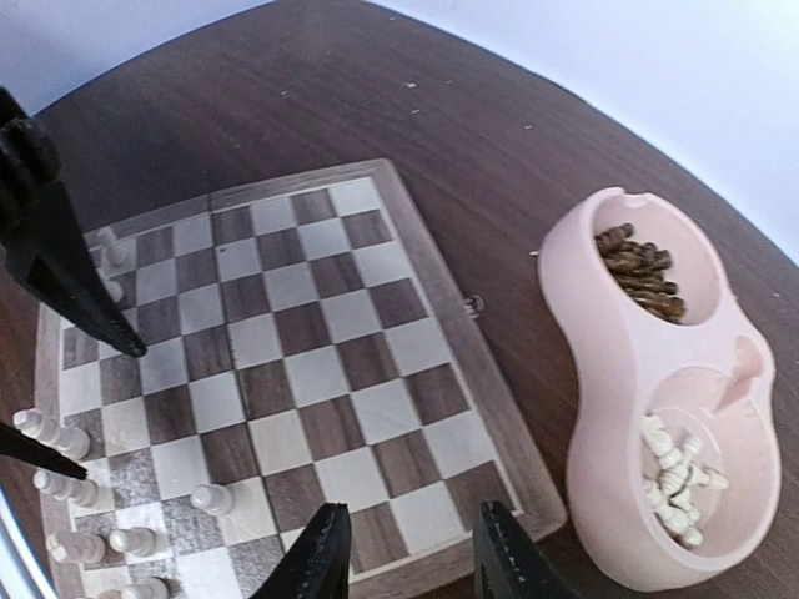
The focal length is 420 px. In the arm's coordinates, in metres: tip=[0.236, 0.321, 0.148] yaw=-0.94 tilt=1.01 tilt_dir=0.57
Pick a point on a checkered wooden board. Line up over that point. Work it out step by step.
Checkered wooden board: pixel (297, 381)
Where the gripper would land: (390, 535)
Offset right in the image ≈ -0.052 m
Offset up in the image ≈ 0.080 m
Image right, in the arm's axes = (cos(yaw), sin(yaw)) = (cos(-0.94), sin(-0.94)) = (0.590, -0.808)
Image up, in the arm's axes = (-sin(yaw), cos(yaw)) = (0.808, 0.590)
Move = offset right · image right + offset up · image up = -0.052 · (0.590, -0.808) + 0.080 · (0.808, 0.590) = (0.034, 0.089) m
Target = tip + move = (0.236, 0.321) + (0.034, 0.089) = (0.270, 0.410) m
Length of the move = √(0.034² + 0.089²) = 0.095 m
Lined up before moving (within 0.02 m)? 0.095 ≥ 0.02, so no
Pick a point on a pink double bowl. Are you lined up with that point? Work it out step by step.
Pink double bowl: pixel (700, 373)
Where the gripper would land: (390, 535)
Offset right in the image ≈ 0.200 m
Offset up in the image ≈ 0.077 m
Image right, in the arm's axes = (cos(yaw), sin(yaw)) = (cos(-0.94), sin(-0.94)) = (0.590, -0.808)
Image up, in the arm's axes = (-sin(yaw), cos(yaw)) = (0.808, 0.590)
Move = offset right · image right + offset up · image up = 0.200 · (0.590, -0.808) + 0.077 · (0.808, 0.590) = (0.180, -0.116) m
Target = tip + move = (0.236, 0.321) + (0.180, -0.116) = (0.416, 0.205) m
Length of the move = √(0.180² + (-0.116)²) = 0.214 m
Lined up (within 0.02 m)? 0.214 ≥ 0.02, so no
